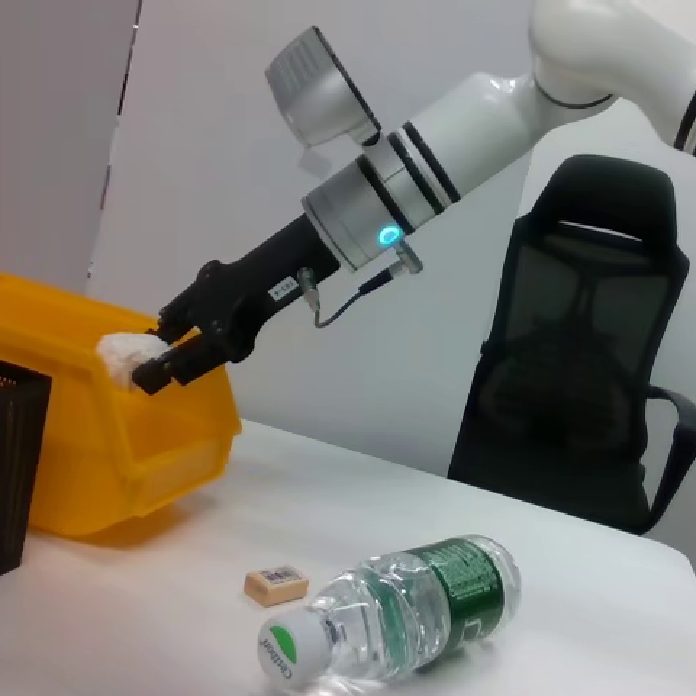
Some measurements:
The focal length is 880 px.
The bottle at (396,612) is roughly 2.3 inches across.
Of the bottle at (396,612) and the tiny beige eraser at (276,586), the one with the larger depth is the tiny beige eraser.
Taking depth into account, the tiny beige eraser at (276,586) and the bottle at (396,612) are 3.8 inches apart.
